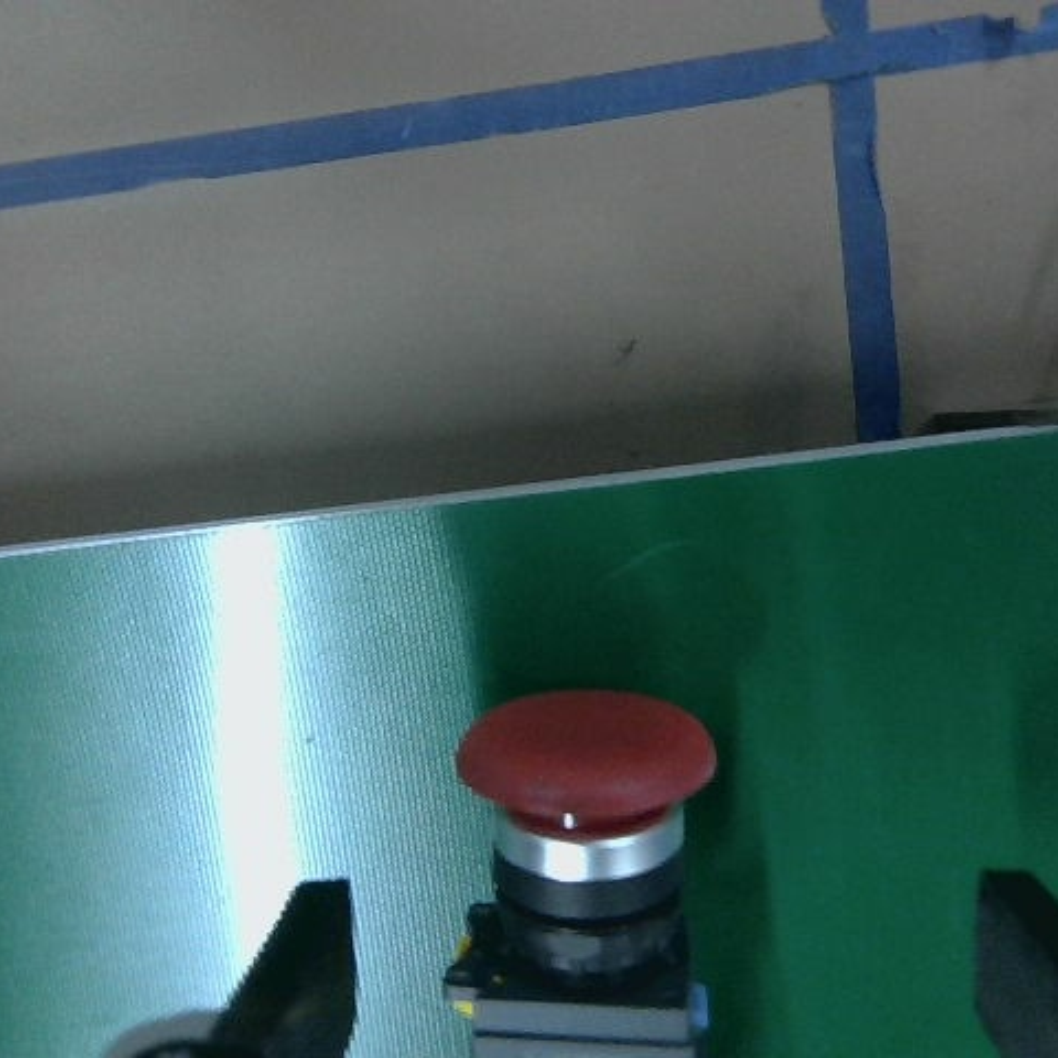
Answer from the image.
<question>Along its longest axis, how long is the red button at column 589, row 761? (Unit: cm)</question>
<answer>Roughly 4.1 cm at its longest.</answer>
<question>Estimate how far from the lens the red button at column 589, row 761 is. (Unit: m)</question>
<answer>Around 0.155 m.</answer>
